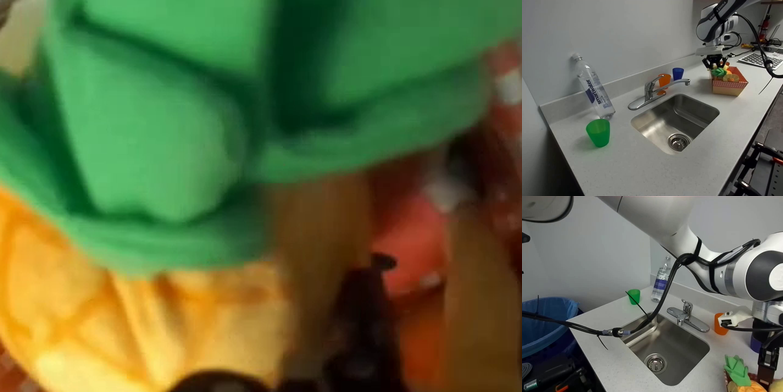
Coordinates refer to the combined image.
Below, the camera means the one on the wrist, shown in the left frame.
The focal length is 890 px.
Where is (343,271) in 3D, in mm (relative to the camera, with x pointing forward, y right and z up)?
(160, 15, -14)

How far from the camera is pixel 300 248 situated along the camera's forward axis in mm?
146

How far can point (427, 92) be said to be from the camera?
109mm

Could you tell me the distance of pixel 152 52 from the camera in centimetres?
10.1

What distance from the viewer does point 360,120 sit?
0.11 metres

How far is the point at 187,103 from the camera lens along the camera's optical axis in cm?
9.8

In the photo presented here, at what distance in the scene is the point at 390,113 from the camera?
108mm

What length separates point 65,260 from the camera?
14.9 centimetres

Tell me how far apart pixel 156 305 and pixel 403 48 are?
0.06 m

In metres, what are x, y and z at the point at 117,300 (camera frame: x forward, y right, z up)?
(0.149, -0.024, -0.017)

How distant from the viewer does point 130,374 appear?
5.91 inches

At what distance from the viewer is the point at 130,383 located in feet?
0.49

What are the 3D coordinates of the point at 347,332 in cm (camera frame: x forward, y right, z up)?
(14.6, 1.4, -2.2)
